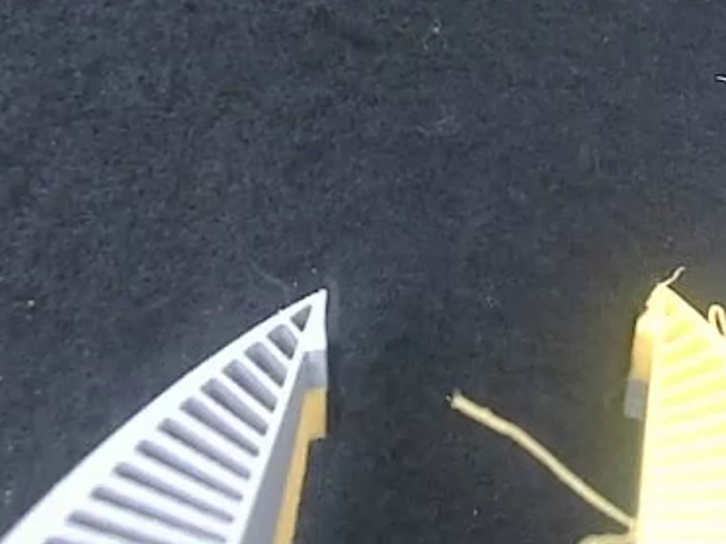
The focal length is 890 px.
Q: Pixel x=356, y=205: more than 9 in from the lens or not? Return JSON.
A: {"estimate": false}
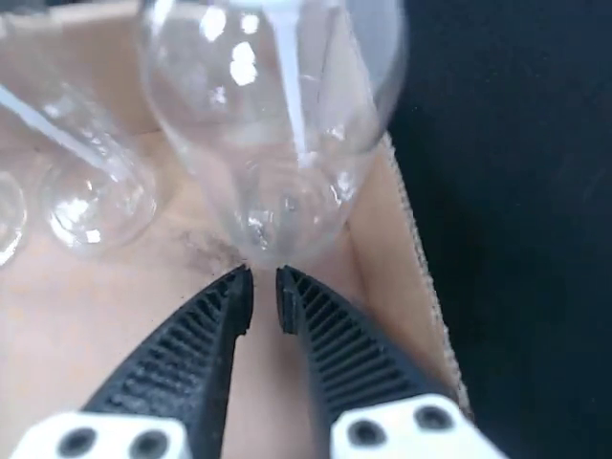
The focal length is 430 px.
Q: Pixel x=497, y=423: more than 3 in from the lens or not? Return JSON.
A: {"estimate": true}
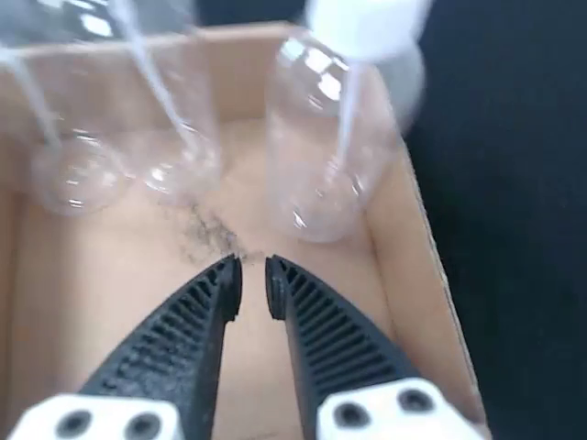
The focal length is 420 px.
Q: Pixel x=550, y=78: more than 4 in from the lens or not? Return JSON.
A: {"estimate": true}
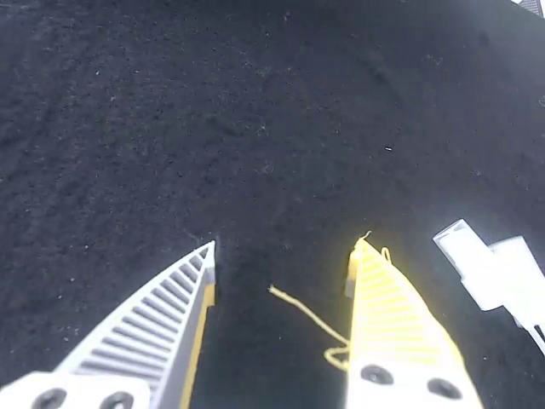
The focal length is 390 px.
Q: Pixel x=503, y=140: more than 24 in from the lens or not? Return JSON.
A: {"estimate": false}
